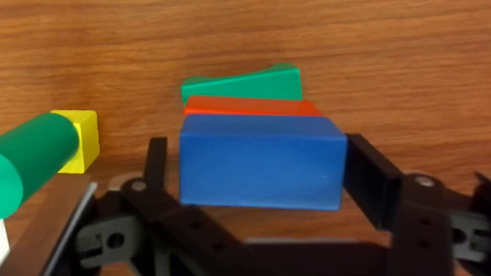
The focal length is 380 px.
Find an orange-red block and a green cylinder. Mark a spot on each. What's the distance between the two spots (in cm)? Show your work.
Orange-red block: pixel (250, 105), depth ~ 17.6 cm
Green cylinder: pixel (14, 163), depth ~ 14.9 cm
Difference across the image ~ 9.8 cm
Depth difference = 17.6 - 14.9 = 2.7 cm
Straight-line distance = sqrt(difference across the image**2 + depth difference**2) = sqrt(9.8**2 + 2.7**2) = 10.2 cm
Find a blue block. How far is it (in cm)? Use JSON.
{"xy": [261, 166], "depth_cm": 13.9}
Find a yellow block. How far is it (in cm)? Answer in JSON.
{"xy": [87, 141], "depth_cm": 21.8}
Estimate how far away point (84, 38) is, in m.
0.226
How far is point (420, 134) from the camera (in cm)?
22.3
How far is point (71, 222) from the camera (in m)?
0.099
